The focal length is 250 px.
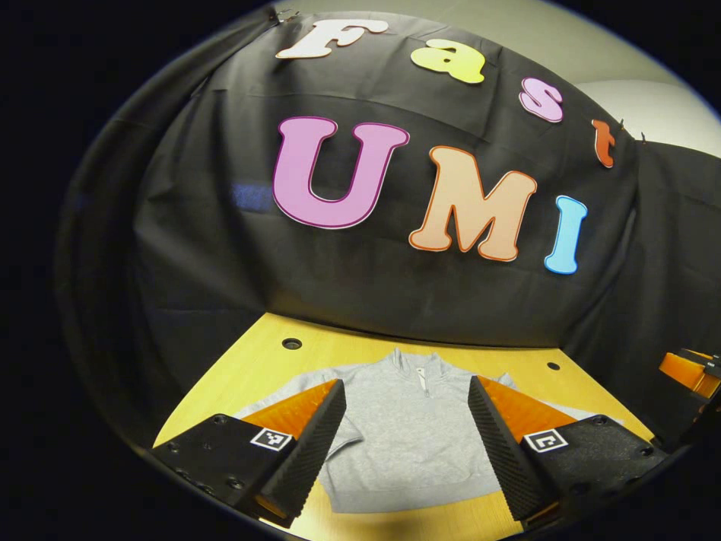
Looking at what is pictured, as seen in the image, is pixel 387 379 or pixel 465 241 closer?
pixel 387 379

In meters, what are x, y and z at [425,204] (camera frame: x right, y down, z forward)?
(0.152, -0.184, 0.555)

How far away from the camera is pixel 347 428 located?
0.340 meters

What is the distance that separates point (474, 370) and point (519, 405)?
57.4 centimetres

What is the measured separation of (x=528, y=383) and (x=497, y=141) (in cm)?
76.4

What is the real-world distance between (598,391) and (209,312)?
1.237 metres

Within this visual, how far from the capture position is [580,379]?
0.455 metres

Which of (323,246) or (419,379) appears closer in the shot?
(419,379)

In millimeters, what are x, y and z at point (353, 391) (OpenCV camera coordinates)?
(-27, 286, 456)

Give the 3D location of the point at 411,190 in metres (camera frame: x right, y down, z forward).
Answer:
(0.116, -0.219, 0.547)

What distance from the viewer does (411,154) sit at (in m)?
0.516

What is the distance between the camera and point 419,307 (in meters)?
0.650

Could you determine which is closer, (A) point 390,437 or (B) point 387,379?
(A) point 390,437

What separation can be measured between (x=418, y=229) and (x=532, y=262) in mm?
364

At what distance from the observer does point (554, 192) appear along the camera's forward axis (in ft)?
1.675

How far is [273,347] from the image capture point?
1.852ft

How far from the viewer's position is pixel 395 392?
1.523ft

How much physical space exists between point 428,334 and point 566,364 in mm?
532

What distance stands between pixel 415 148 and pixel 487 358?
695mm

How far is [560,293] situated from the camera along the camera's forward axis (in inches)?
23.19

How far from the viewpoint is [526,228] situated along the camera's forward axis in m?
0.552
